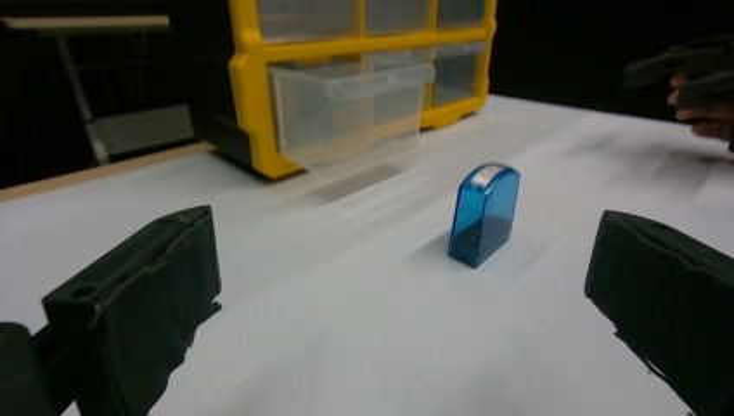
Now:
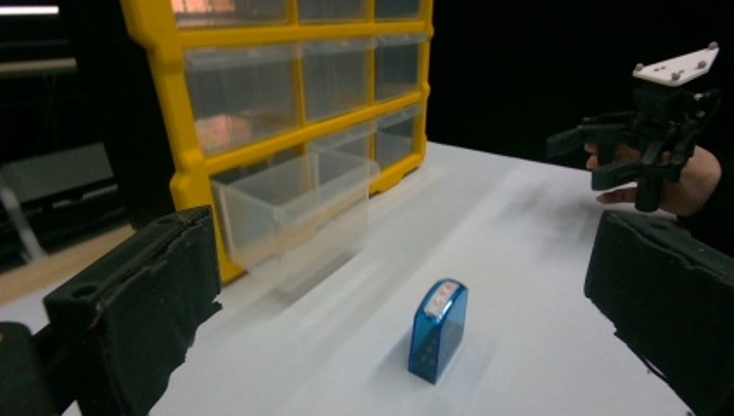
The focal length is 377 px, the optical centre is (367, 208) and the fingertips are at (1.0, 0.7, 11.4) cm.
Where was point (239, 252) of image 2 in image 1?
[292, 149]
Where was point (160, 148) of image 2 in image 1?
[223, 36]
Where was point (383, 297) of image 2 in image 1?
[428, 202]
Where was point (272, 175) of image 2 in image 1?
[326, 70]
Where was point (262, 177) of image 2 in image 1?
[316, 70]
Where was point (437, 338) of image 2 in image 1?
[480, 229]
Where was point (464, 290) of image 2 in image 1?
[515, 175]
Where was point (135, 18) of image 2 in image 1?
out of view
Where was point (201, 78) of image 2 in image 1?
out of view
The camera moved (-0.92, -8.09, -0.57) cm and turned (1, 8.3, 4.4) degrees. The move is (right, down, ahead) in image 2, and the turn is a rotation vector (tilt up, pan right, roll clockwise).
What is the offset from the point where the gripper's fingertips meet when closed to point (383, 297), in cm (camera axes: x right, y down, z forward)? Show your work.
In image 1: (428, 202)
Lens distortion: small
Corrected for the turn = (428, 202) rotated by (-1, -8.3, -4.4) degrees = (373, 206)
Disparity in y = 206 − 297 = -91 px
Pixels from centre = 206 − 208 = -2 px
Depth = (focal length × move down − pixels from centre × move ahead) ÷ disparity = (377 × (-8.09) − (-2) × (-0.57)) ÷ (-91) = (-3049.93 − 1.14) ÷ (-91) = -3051.07 ÷ (-91) = 33.5 cm
Right of the camera = (x − centre x) × depth ÷ focal length = (383 − 367) × 33.5 ÷ 377 = 1.4 cm
Down from the camera = (y − centre y) × depth ÷ focal length = (297 − 208) × 33.5 ÷ 377 = 7.9 cm
Offset = (right, down, depth) − fingertips = (1.4, 7.9, 33.5) − (1.0, 0.7, 11.4) = (0.4, 7.2, 22.1) cm
Would the fingertips close on that exact spot? no
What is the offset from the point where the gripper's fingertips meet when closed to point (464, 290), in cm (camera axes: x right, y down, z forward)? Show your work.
In image 1: (515, 175)
Lens distortion: small
Corrected for the turn = (515, 175) rotated by (-1, -8.3, -4.4) degrees = (452, 174)
Disparity in y = 174 − 290 = -116 px
Pixels from centre = 174 − 208 = -34 px
Depth = (focal length × move down − pixels from centre × move ahead) ÷ disparity = (377 × (-8.09) − (-34) × (-0.57)) ÷ (-116) = (-3049.93 − 19.38) ÷ (-116) = -3069.31 ÷ (-116) = 26.5 cm
Right of the camera = (x − centre x) × depth ÷ focal length = (464 − 367) × 26.5 ÷ 377 = 6.8 cm
Down from the camera = (y − centre y) × depth ÷ focal length = (290 − 208) × 26.5 ÷ 377 = 5.8 cm
Offset = (right, down, depth) − fingertips = (6.8, 5.8, 26.5) − (1.0, 0.7, 11.4) = (5.8, 5.1, 15.1) cm
Would the fingertips close on that exact spot? no
